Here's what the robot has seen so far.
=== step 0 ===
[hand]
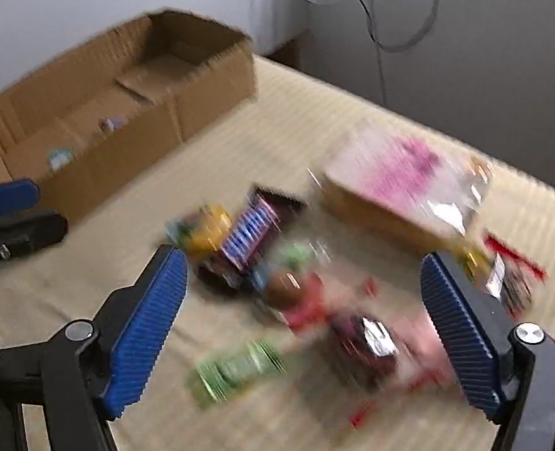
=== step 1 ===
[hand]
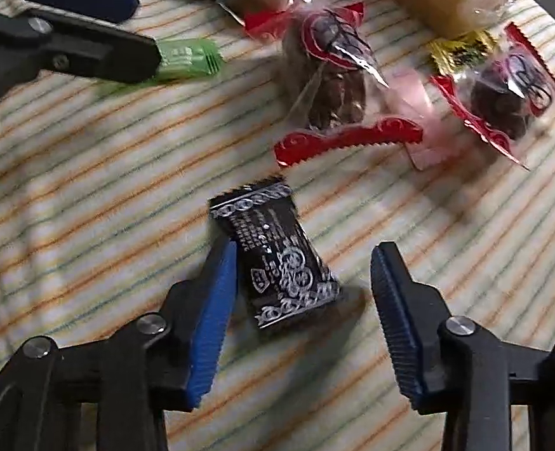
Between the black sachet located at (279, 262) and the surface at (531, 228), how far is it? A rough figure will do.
Approximately 4 inches.

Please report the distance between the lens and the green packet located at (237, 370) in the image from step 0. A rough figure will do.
Approximately 8 inches.

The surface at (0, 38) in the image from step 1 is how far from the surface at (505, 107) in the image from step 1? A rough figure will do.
Approximately 7 inches.

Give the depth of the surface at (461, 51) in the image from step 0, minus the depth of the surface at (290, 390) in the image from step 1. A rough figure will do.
17 inches.

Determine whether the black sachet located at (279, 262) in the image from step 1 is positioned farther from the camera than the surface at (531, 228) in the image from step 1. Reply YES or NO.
NO.

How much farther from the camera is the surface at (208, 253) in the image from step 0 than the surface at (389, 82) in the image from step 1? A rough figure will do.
4 inches.

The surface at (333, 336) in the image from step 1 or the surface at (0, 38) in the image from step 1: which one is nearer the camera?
The surface at (0, 38) in the image from step 1.

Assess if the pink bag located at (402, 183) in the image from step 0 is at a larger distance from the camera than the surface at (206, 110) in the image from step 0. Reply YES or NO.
NO.

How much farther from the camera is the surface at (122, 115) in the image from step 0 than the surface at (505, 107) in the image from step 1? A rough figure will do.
9 inches.

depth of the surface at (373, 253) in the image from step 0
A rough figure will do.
Approximately 10 inches.

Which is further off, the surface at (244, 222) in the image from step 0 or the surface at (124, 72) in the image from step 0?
The surface at (124, 72) in the image from step 0.

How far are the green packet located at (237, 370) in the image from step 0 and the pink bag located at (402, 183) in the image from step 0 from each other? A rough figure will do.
Approximately 6 inches.

